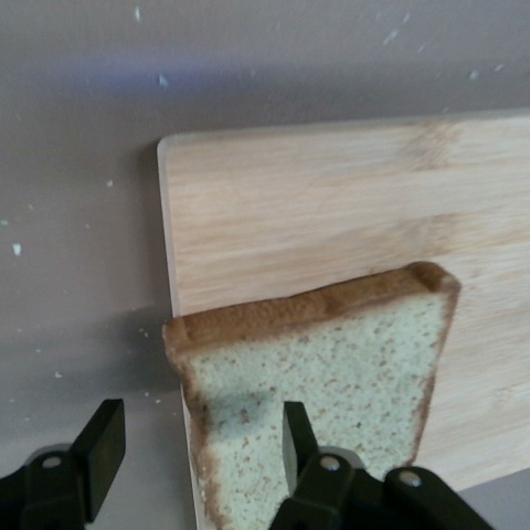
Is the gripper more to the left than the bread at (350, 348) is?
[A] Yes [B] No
A
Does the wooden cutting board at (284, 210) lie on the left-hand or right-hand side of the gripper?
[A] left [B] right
B
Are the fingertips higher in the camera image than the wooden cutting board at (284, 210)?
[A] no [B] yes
A
